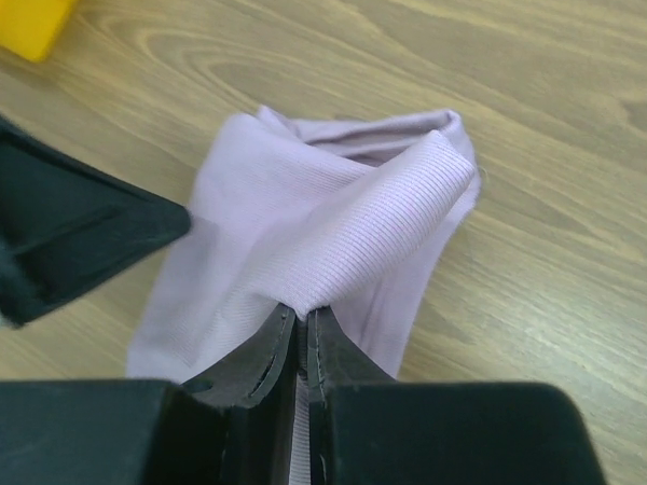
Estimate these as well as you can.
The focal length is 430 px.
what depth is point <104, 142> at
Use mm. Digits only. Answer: 294
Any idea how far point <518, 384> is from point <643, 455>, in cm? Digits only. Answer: 23.9
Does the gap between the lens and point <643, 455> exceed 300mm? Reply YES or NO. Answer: NO
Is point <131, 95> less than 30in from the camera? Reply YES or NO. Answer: YES
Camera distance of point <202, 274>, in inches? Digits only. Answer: 10.0
